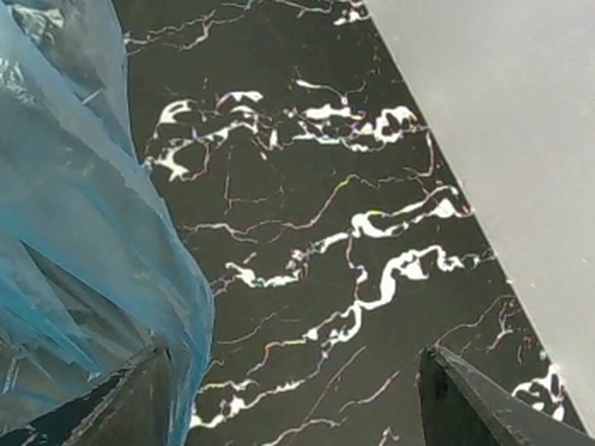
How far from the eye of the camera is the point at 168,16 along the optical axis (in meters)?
0.466

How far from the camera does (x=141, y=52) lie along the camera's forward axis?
0.448m

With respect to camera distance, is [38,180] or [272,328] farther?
[272,328]

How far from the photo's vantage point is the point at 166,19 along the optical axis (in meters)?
0.465

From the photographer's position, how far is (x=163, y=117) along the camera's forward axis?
0.438 metres

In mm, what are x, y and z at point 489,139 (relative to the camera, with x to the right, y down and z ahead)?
(139, -60, 489)

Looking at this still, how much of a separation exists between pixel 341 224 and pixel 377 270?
0.041 metres

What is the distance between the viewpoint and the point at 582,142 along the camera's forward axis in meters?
0.431

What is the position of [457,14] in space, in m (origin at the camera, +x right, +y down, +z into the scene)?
(0.112, -0.145, 0.478)

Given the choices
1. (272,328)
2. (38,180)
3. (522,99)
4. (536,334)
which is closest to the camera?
(38,180)

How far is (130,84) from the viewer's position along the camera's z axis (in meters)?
0.436

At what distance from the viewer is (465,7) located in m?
0.471

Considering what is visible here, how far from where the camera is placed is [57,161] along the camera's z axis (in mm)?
119

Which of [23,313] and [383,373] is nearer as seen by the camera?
[23,313]

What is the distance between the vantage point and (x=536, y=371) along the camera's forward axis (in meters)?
0.499

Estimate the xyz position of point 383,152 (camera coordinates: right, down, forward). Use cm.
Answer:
(6.5, -5.2, 50.6)

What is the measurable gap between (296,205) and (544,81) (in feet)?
0.593

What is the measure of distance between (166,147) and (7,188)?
1.053 feet

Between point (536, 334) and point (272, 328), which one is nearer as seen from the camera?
point (272, 328)

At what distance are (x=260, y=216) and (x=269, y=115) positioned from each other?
76 mm

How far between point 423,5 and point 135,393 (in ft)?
1.464

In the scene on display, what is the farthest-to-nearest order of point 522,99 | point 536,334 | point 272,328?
point 536,334
point 522,99
point 272,328

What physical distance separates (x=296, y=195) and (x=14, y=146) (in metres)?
0.350
